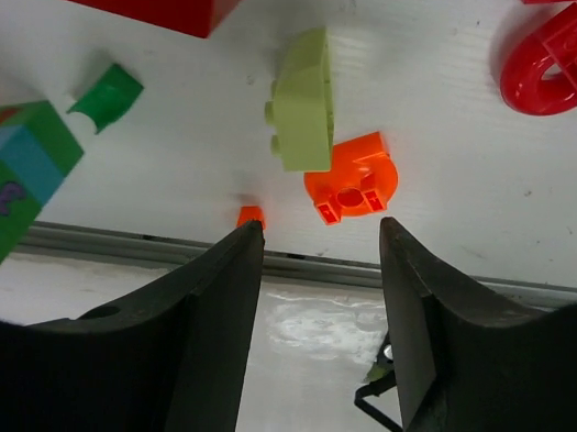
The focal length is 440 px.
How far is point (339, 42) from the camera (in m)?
0.171
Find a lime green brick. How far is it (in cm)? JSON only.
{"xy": [301, 110], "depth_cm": 15.9}
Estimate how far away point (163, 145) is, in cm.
20.9
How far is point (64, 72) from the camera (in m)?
0.184
